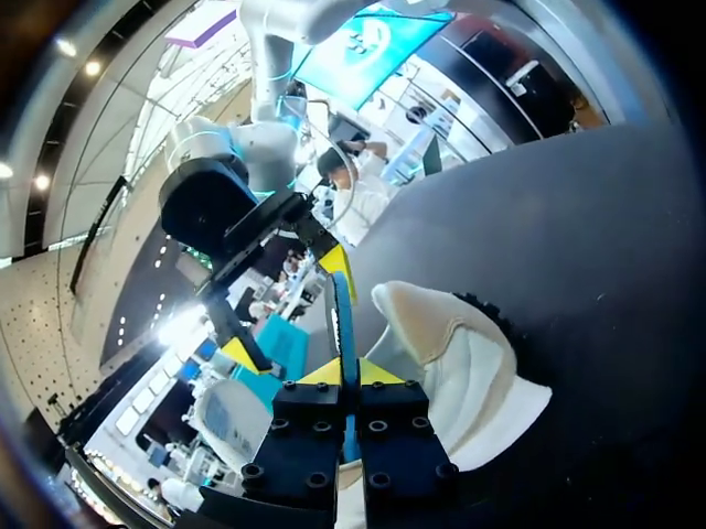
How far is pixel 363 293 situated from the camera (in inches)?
21.14

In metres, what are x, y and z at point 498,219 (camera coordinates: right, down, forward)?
(0.187, -0.064, 0.250)

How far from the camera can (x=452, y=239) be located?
32.7 cm

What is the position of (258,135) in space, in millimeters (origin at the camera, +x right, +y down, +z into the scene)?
(-133, -195, 277)

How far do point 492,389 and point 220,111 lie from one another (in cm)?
649.3

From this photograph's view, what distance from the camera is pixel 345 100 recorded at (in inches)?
42.31

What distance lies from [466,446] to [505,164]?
393 millimetres

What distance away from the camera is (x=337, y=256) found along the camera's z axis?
0.532 feet

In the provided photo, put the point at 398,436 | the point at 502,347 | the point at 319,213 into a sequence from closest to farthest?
the point at 398,436 → the point at 502,347 → the point at 319,213

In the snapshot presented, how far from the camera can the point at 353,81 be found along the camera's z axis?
1006 millimetres

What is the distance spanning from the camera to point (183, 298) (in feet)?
17.554

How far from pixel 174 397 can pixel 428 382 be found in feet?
21.960

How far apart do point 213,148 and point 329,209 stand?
311.4 cm

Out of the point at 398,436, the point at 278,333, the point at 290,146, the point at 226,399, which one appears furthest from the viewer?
the point at 278,333

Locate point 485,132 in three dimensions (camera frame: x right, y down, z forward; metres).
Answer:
(1.059, -1.077, 1.373)

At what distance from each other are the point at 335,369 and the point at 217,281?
14.3 centimetres

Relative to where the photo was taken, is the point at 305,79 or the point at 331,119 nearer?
the point at 305,79

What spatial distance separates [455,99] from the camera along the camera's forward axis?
1.749 meters

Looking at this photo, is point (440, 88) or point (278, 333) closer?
point (278, 333)

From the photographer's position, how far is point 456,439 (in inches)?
3.42

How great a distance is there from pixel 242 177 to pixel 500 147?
1989mm

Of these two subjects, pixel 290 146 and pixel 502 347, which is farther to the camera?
pixel 290 146

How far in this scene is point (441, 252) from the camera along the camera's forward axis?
336mm
